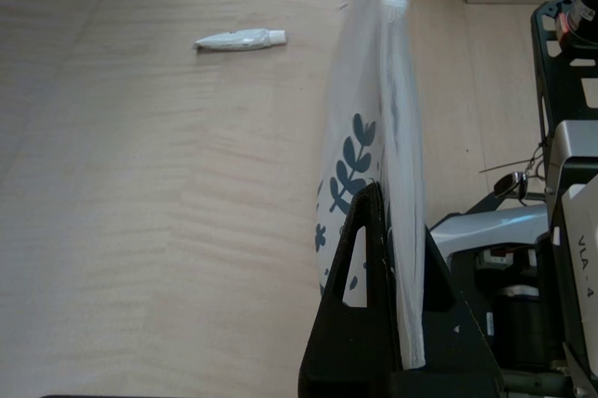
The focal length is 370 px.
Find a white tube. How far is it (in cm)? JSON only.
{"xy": [244, 40], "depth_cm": 28.7}
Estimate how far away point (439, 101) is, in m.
1.23
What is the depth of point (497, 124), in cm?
119.3
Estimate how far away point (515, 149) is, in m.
1.15
